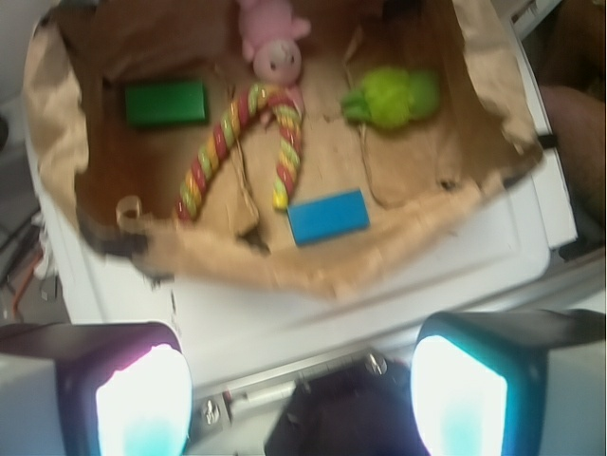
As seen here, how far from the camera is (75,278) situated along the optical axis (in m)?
0.267

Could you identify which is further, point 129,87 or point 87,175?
point 129,87

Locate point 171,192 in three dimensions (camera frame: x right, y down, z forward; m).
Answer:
(-0.101, -0.035, 0.268)

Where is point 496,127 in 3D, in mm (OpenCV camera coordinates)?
(119, -60, 171)

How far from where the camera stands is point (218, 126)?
0.255 meters

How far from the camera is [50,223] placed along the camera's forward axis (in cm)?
27.1

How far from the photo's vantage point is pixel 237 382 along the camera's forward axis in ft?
0.863

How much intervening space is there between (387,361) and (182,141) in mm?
258

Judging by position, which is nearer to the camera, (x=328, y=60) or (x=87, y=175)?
(x=87, y=175)

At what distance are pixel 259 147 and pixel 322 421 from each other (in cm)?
23.3

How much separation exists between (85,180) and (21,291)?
312 millimetres

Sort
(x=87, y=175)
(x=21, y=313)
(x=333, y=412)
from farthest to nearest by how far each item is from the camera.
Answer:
(x=21, y=313) > (x=333, y=412) > (x=87, y=175)

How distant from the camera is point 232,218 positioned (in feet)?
0.851

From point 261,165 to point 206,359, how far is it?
0.566 ft

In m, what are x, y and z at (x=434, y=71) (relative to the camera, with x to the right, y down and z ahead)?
(0.119, -0.131, 0.246)

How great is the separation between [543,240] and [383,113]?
7.43 inches

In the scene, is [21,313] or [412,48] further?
[21,313]

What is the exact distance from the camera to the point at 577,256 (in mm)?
268

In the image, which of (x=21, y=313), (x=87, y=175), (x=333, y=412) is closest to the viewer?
(x=87, y=175)

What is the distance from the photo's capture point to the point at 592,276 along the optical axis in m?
0.263

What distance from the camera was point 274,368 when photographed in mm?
264

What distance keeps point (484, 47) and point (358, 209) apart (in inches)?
5.43

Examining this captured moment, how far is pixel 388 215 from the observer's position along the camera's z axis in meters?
0.267
